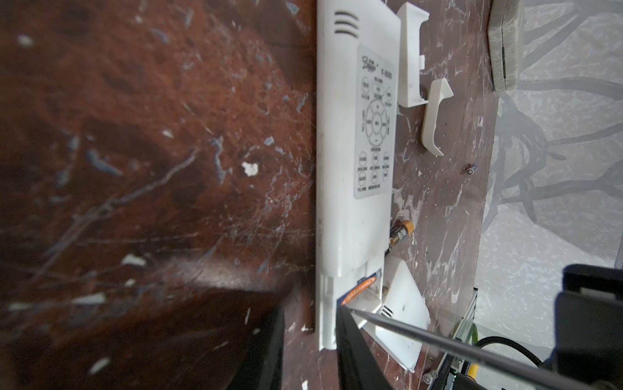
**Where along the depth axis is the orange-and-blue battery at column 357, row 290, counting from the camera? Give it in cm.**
Estimated at 11.6cm.

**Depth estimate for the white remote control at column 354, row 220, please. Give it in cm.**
The depth is 10.2cm.

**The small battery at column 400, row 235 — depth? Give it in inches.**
I'd say 6.4in.

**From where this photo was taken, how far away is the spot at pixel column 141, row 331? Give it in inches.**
It's 2.4in away.

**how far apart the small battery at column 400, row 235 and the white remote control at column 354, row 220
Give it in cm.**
roughly 7.7cm

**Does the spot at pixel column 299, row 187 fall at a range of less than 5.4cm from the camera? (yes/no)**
no

